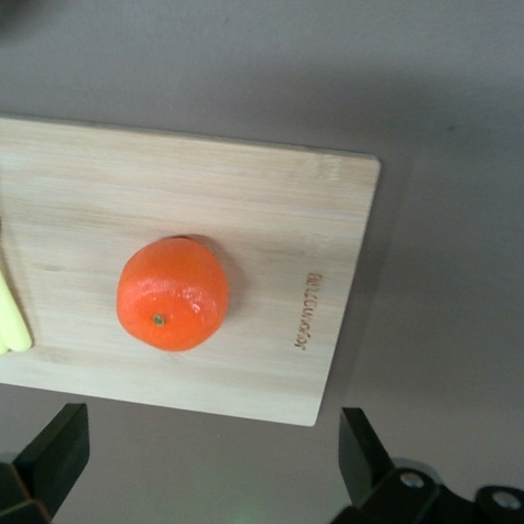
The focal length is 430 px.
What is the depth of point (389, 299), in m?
0.325
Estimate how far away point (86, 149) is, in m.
0.276
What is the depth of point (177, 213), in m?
0.292
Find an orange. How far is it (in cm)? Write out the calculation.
Position in the image: (173, 285)
Endpoints: (148, 343), (199, 243)
Apparent size = sqrt((199 - 148)^2 + (343 - 243)^2) = 112 px
Real size ≈ 7.4 cm
Distance from the camera = focal length * real size / apparent size = 430 * 7.4 / 112 = 28.4 cm
